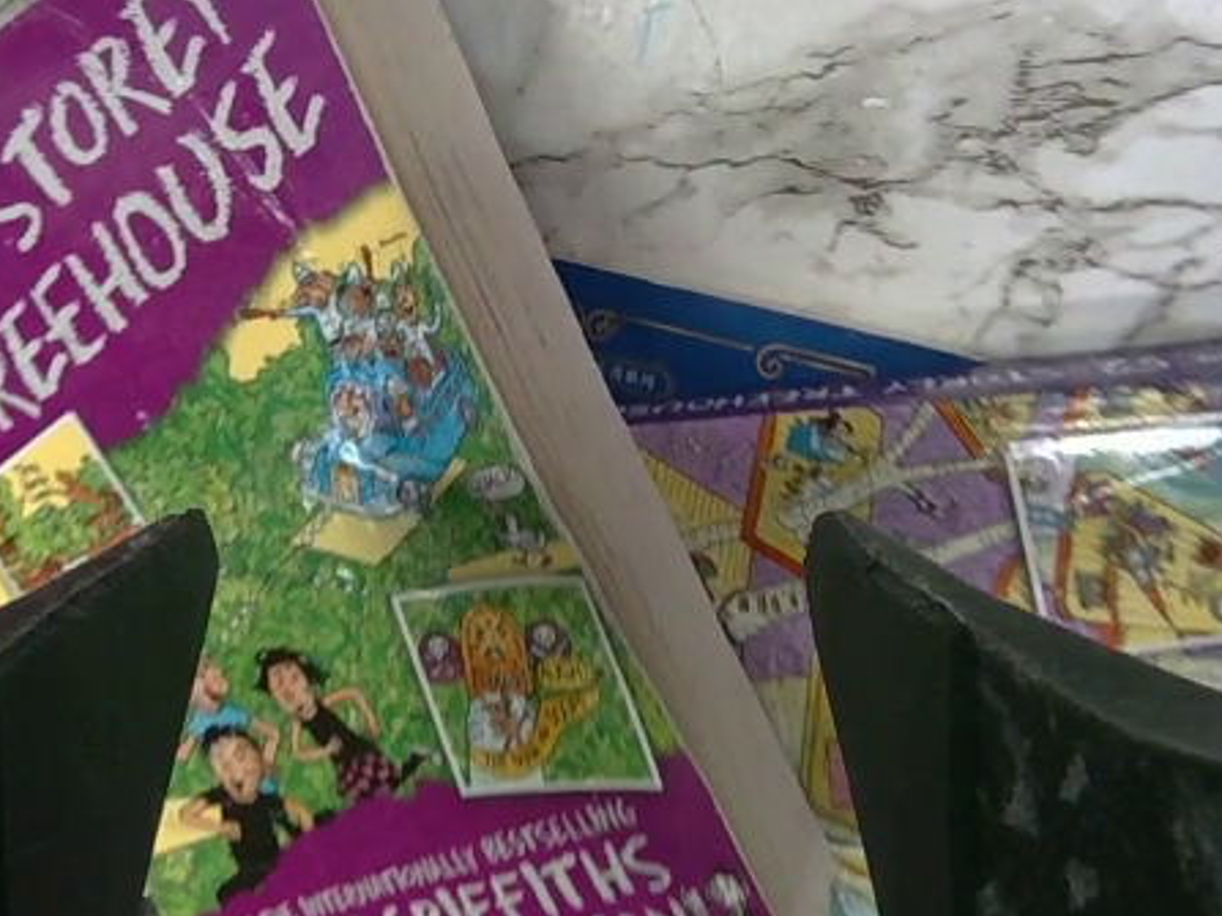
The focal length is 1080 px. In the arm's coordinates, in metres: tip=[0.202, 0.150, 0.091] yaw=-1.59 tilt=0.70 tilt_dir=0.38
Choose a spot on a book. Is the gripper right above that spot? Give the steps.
Book: pixel (195, 244)
Where the gripper would land: (531, 516)
Offset right in the picture ~ -0.059 m
Offset up in the picture ~ 0.039 m
Picture right, in the arm's axes = (cos(yaw), sin(yaw)) = (cos(-1.59), sin(-1.59)) = (-0.019, -1.000)
Picture up, in the arm's axes = (-sin(yaw), cos(yaw)) = (1.000, -0.019)
Move = offset right * picture right + offset up * picture up = -0.059 * (-0.019, -1.000) + 0.039 * (1.000, -0.019) = (0.040, 0.058) m
Target = tip + move = (0.202, 0.150) + (0.040, 0.058) = (0.242, 0.208) m
Distance to move = sqrt(0.040**2 + 0.058**2) = 0.070 m
Lined up (within 0.02 m)? 0.070 >= 0.02, so no
